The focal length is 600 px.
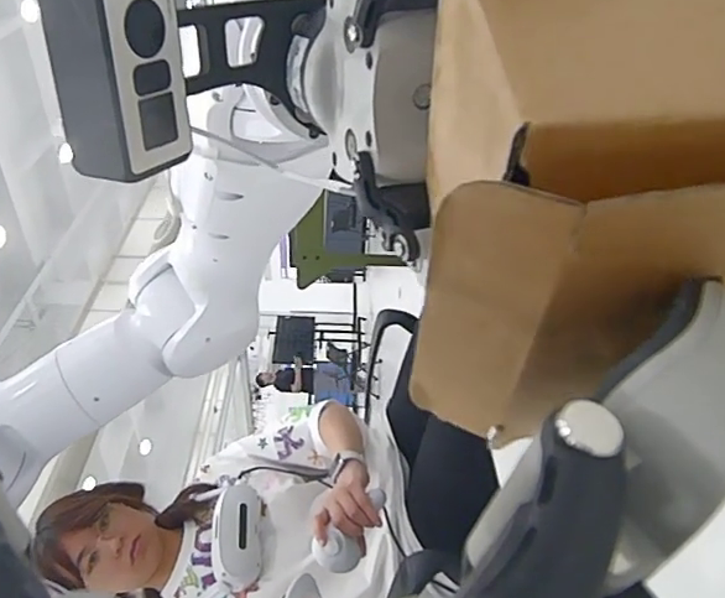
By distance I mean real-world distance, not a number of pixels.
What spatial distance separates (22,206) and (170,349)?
17.197 feet

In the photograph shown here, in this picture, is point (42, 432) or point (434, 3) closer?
point (434, 3)

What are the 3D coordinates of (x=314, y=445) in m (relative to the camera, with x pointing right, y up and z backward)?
(-0.082, -0.239, -1.018)

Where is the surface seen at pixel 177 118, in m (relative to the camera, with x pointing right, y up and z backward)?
(-0.065, 0.065, -0.196)

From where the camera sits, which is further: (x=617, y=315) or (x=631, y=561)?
(x=617, y=315)

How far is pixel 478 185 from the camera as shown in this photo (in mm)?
92

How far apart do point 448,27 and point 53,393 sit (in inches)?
21.01

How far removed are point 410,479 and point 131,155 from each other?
814mm

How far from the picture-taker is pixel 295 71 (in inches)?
9.06

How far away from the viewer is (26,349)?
5001mm

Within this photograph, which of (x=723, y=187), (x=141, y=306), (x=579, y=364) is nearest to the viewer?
(x=723, y=187)

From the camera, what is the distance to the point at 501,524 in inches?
3.04

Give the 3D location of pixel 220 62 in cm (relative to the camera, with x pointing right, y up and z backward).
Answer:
(-5.5, 9.3, -21.6)

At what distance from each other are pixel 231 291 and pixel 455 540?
486mm

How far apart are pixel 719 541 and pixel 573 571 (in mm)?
145

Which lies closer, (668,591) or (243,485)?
(668,591)

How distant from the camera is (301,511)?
961 mm

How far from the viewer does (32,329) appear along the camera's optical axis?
509.5cm

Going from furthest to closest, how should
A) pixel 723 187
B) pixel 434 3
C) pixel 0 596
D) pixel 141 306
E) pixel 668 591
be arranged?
pixel 141 306 → pixel 668 591 → pixel 434 3 → pixel 723 187 → pixel 0 596

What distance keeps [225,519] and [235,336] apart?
0.548m

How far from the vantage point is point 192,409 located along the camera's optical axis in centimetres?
543.6

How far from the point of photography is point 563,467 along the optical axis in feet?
0.252

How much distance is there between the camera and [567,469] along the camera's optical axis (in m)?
0.077
